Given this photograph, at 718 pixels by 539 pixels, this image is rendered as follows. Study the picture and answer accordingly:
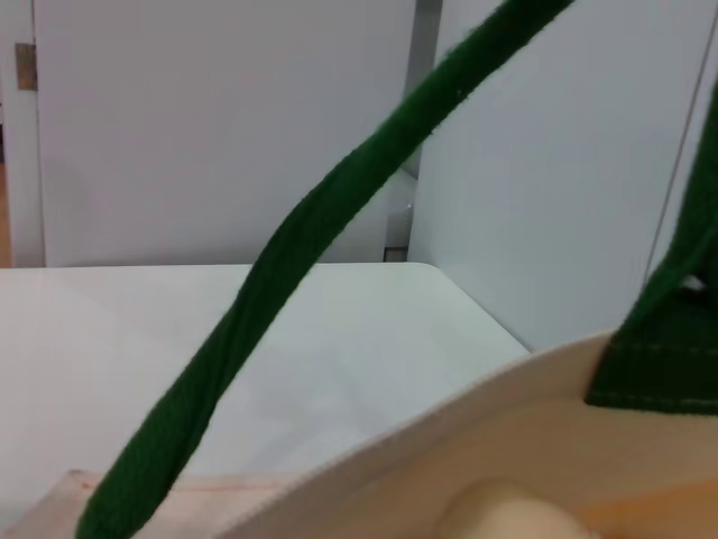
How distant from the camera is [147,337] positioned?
1.937 feet

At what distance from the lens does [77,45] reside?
677 mm

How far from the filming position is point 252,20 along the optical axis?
2.380ft

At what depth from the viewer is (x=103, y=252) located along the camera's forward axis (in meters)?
0.758

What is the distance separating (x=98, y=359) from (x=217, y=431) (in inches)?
5.53

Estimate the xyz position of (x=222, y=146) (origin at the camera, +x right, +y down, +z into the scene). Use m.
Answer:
(-0.161, -0.139, 0.761)

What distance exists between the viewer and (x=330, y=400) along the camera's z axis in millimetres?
520

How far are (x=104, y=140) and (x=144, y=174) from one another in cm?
5.2

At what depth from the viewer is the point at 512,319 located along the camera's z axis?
2.170ft

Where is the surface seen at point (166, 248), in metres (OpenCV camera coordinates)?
(-0.229, -0.026, 0.781)

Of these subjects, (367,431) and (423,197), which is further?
(423,197)

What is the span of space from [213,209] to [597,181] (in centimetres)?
43.3

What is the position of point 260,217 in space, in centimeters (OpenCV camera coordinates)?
(-12.6, -6.4, 81.1)

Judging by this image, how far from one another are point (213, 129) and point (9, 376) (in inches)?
13.68

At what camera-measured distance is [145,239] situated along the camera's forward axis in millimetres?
768

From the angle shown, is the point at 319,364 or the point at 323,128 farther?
the point at 323,128

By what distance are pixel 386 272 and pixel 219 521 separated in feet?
1.440

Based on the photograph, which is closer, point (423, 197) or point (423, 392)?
point (423, 392)

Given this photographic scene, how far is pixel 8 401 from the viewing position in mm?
486

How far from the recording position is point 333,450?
0.461 m

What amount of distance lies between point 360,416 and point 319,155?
39.7cm
